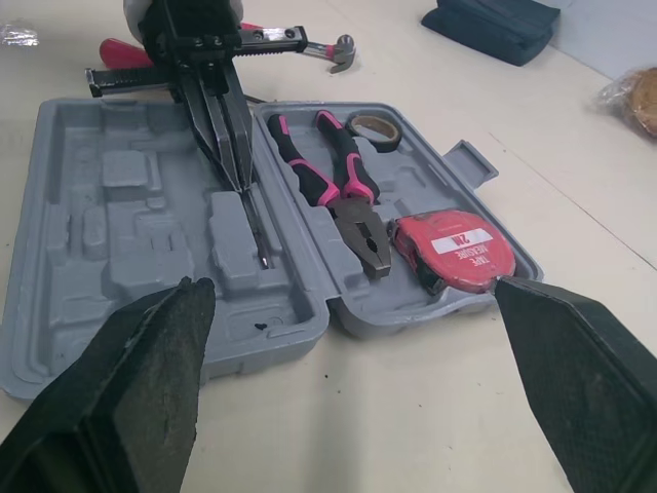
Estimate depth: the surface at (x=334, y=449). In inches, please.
5.8 inches.
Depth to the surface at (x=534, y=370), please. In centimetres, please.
8.3 centimetres.
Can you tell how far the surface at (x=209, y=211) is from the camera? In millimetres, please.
209 millimetres.
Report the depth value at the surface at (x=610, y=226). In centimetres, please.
31.4 centimetres.
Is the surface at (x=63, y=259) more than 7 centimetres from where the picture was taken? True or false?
True.
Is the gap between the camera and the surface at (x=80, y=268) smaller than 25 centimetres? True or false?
True.
